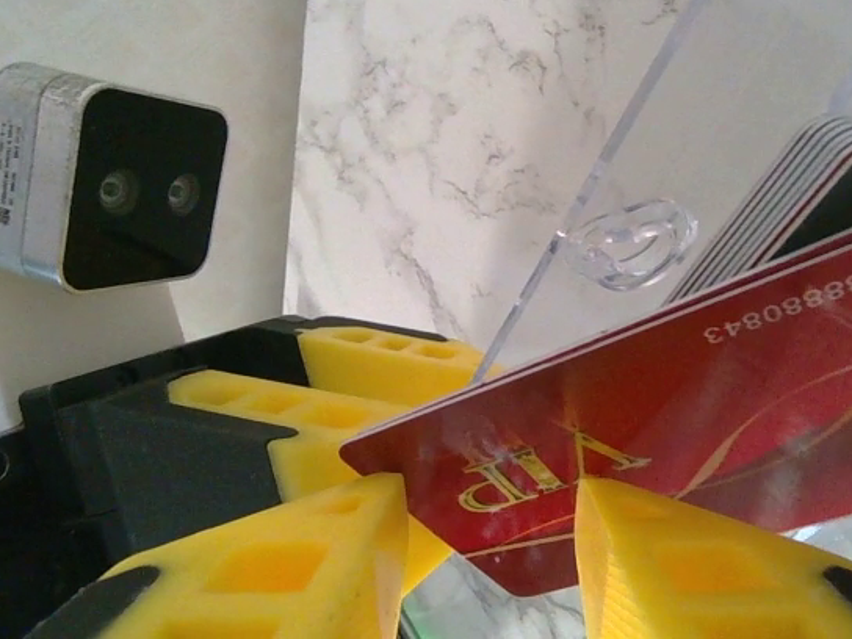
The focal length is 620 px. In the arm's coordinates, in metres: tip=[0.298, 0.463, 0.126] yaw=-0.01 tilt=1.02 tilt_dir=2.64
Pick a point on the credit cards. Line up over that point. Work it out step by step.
Credit cards: pixel (741, 357)
Spot straight below the gripper: (847, 406)
Offset right in the image ≈ 0.030 m, ignoring height (the point only appears left of the landing spot because of the viewpoint)
Offset up in the image ≈ 0.025 m
Image right, in the arm's axes = (cos(yaw), sin(yaw)) = (cos(-0.01), sin(-0.01)) = (1.000, -0.010)
Image up, in the arm's axes = (-sin(yaw), cos(yaw)) = (0.010, 1.000)
Move = offset right * image right + offset up * image up = 0.030 * (1.000, -0.010) + 0.025 * (0.010, 1.000) = (0.030, 0.025) m
Target = tip + move = (0.298, 0.463) + (0.030, 0.025) = (0.328, 0.488) m
Distance to move = sqrt(0.030^2 + 0.025^2) = 0.039 m
Lined up already (within 0.02 m)? 0.039 >= 0.02, so no
